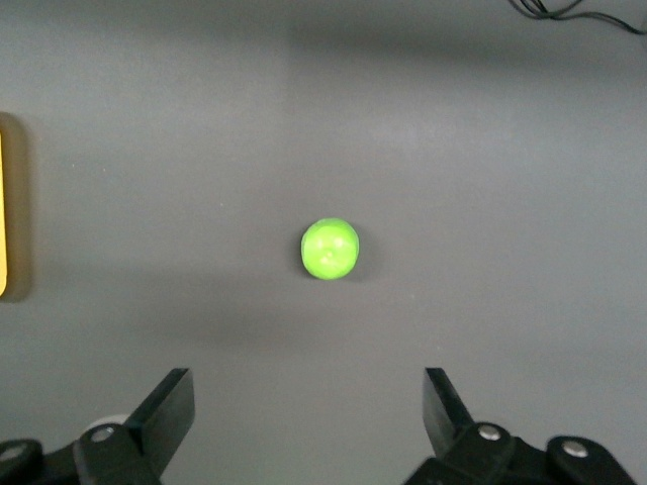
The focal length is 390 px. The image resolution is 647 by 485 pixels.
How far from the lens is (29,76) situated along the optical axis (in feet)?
1.658

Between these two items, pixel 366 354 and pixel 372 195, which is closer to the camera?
pixel 372 195

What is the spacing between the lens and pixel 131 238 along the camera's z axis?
541mm

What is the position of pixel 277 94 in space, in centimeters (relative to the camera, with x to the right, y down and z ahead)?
(-6.3, -19.3, 50.4)

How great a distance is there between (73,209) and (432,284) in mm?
508

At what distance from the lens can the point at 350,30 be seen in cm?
49.0

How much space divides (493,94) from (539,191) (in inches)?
5.60

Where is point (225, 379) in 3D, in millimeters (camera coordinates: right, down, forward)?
(-148, 200, 576)

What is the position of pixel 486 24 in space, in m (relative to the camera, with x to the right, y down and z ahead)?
(0.202, -0.276, 0.486)

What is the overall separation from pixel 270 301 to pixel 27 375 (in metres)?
0.387

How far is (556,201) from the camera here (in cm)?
52.3

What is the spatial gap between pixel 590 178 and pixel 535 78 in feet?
0.500

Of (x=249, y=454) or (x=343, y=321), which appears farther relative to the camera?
(x=249, y=454)

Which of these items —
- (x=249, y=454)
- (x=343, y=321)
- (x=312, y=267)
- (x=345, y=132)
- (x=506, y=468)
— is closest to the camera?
(x=506, y=468)

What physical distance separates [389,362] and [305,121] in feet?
1.170

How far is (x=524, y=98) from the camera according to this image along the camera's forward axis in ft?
1.642

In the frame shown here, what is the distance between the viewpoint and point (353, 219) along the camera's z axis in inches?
20.92

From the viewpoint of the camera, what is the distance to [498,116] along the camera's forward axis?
19.88 inches

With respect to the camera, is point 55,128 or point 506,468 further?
point 55,128

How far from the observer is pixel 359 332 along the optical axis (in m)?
0.560

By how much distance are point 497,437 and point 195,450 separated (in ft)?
2.020

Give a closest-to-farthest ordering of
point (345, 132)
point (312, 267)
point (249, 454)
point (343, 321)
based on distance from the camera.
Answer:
point (312, 267) < point (345, 132) < point (343, 321) < point (249, 454)

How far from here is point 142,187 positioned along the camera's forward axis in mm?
528
